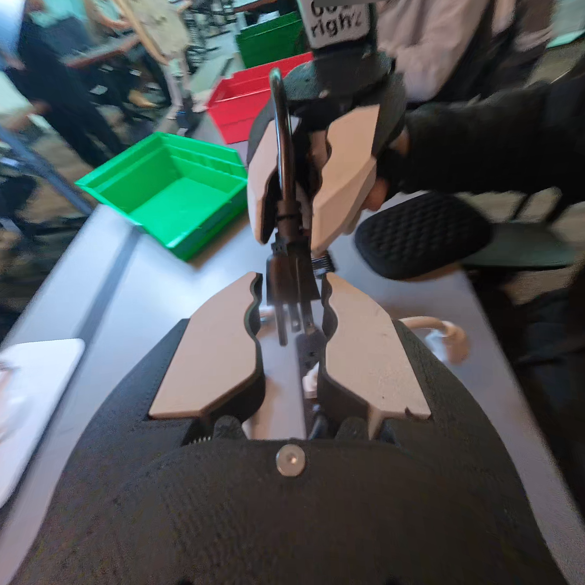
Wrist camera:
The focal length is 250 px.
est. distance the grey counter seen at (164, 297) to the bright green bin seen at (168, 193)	329 millimeters
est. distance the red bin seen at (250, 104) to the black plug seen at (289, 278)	665 millimeters
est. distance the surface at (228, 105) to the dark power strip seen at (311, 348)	636 millimeters
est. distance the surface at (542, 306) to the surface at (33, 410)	689 millimeters
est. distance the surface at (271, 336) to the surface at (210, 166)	408 millimeters
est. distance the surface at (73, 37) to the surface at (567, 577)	4415 millimeters
